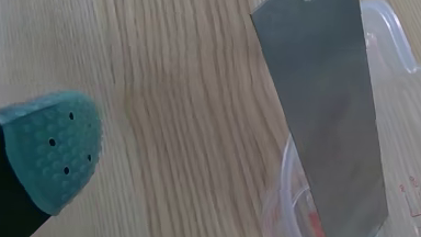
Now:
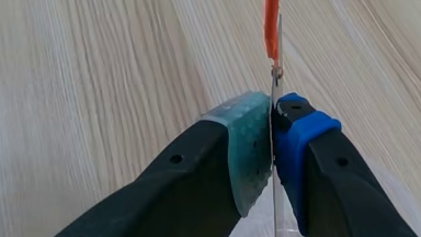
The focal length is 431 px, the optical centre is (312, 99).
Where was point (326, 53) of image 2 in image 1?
out of view
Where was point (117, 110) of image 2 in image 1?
out of view
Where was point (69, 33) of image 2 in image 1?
out of view
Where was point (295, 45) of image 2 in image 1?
out of view
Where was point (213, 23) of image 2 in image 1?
out of view
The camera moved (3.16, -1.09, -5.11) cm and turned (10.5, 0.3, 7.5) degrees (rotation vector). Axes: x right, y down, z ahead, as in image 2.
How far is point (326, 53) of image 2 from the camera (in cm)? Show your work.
Match in image 1: out of view, so can't triangulate
Depth by eye ~ 36.5 cm
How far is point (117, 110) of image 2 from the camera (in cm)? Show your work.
Match in image 1: out of view, so can't triangulate
Depth by eye ~ 29.0 cm
